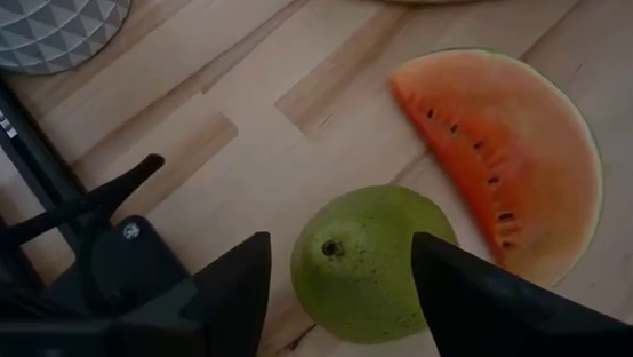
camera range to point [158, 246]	20.8 centimetres
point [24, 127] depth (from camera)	24.4 centimetres
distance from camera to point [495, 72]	20.2 centimetres
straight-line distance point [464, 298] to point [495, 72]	16.4 centimetres
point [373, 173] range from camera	23.2 centimetres
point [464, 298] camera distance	7.6 centimetres
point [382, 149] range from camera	23.6 centimetres
